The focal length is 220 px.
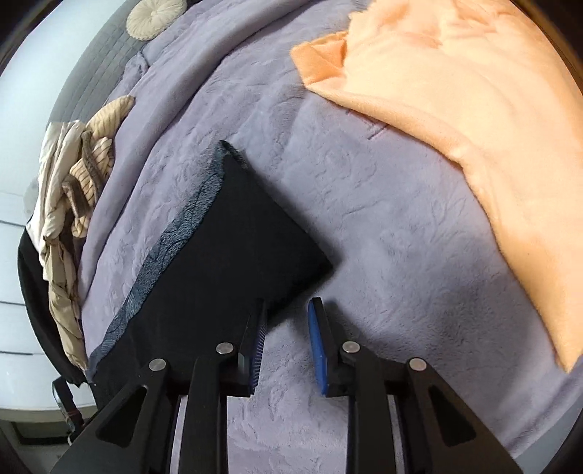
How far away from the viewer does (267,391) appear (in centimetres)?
13.3

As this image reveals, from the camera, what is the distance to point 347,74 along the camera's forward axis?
137 mm

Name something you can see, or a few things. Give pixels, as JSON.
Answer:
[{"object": "round cushion", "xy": [157, 16]}, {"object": "orange blanket", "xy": [473, 127]}]

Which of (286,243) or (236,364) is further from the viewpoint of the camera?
(286,243)

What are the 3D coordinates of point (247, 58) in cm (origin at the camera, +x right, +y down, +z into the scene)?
(-5.1, -23.4, 19.8)

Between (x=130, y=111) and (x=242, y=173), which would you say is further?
(x=130, y=111)

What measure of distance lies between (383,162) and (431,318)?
9.4 centimetres

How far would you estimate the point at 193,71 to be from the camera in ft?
0.73

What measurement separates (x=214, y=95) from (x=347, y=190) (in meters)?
0.21

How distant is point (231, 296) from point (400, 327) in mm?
113

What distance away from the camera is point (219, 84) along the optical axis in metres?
0.21

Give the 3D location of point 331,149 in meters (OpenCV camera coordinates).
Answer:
(0.029, -0.067, 0.139)

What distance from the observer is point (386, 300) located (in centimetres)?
10.9

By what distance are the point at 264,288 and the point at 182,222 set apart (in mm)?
116

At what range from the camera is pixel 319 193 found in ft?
0.46

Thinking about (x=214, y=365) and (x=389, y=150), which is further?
(x=389, y=150)

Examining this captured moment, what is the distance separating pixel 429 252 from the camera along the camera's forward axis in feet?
0.33

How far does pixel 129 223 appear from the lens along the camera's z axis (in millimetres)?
267
